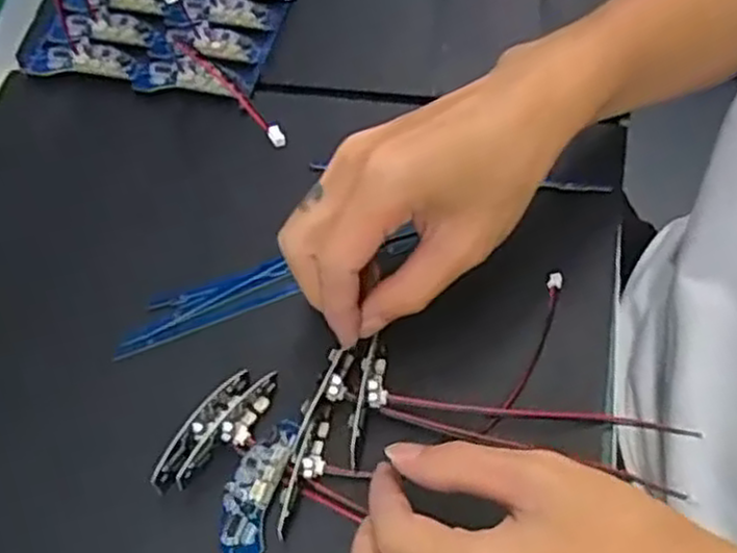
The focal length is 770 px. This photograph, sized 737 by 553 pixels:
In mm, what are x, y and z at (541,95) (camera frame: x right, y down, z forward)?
(71, -73, 314)

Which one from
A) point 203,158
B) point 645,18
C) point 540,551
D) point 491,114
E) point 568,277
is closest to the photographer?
point 540,551

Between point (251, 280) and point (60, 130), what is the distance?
0.144 metres

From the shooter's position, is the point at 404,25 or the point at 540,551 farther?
the point at 404,25

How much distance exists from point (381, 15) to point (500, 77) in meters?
0.177

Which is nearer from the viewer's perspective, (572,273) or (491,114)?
(491,114)

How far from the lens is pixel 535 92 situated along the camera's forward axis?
314mm

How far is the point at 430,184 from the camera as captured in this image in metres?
0.295

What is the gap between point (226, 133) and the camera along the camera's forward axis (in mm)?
449

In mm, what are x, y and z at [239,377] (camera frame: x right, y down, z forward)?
(-59, 47, 358)

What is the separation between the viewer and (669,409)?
0.426 metres

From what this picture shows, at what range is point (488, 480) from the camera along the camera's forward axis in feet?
0.894

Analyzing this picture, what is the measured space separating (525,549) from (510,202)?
138 millimetres

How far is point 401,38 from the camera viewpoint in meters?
0.467

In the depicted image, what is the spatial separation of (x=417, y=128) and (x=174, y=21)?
24.3 cm

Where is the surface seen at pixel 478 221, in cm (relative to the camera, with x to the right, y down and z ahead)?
(4.5, -2.2, 31.2)

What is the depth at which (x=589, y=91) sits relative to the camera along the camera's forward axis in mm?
319

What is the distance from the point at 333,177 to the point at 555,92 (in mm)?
97

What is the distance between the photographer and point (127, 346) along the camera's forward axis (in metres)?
0.387

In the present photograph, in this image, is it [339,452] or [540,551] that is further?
[339,452]

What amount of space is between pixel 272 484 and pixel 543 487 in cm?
12.4

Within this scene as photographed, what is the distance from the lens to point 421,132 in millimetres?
297

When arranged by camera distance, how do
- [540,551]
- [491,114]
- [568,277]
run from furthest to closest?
[568,277] → [491,114] → [540,551]
